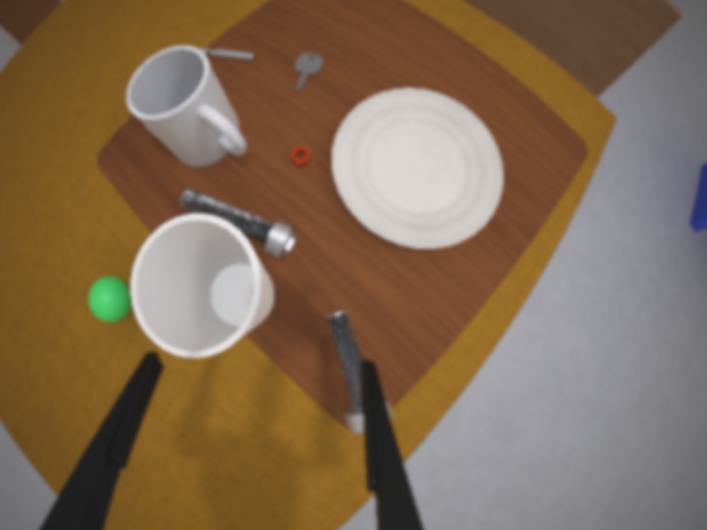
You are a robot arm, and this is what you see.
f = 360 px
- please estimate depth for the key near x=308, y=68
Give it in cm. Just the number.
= 33.6
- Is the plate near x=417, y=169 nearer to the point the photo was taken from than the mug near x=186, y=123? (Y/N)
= N
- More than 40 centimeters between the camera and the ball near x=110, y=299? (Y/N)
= N
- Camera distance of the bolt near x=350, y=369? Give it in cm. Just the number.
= 27.5
